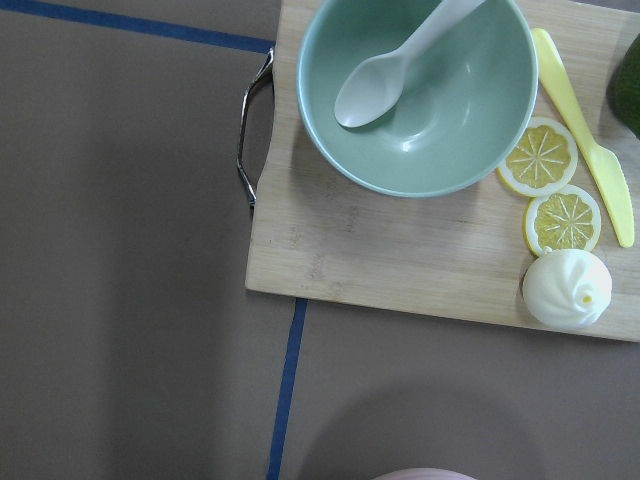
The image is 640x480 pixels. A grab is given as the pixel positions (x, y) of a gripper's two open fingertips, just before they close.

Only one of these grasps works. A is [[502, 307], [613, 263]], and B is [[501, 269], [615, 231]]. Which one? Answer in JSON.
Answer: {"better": "A", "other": "slips"}

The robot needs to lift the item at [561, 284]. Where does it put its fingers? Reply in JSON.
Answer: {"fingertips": [[539, 337], [577, 234]]}

